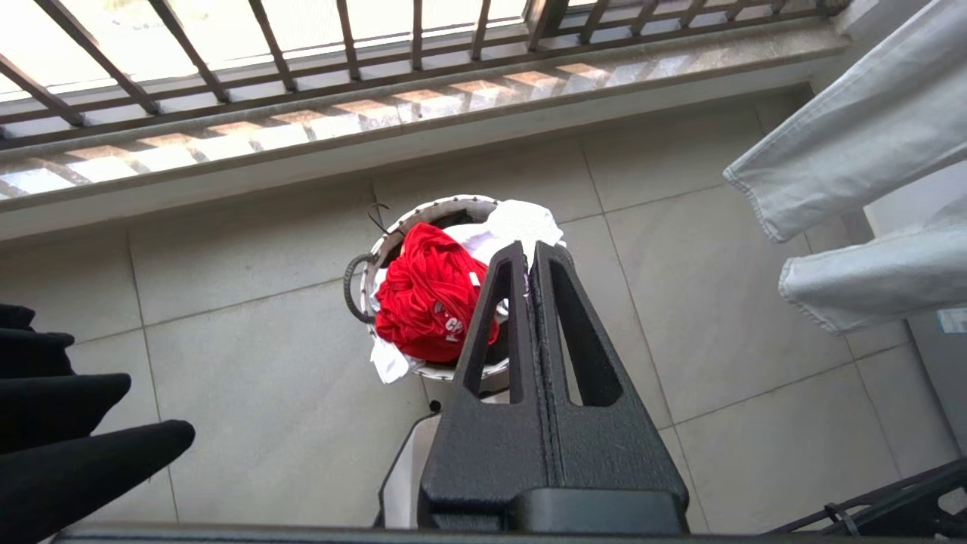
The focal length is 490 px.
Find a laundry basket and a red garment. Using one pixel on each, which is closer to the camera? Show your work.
Laundry basket: at (478, 205), depth ≈ 101.2 cm
Red garment: at (427, 293), depth ≈ 86.6 cm
Compare the depths: 86.6 < 101.2
Closer: red garment
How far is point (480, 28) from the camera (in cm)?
96.0
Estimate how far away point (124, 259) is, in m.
1.213
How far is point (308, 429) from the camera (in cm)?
121.8
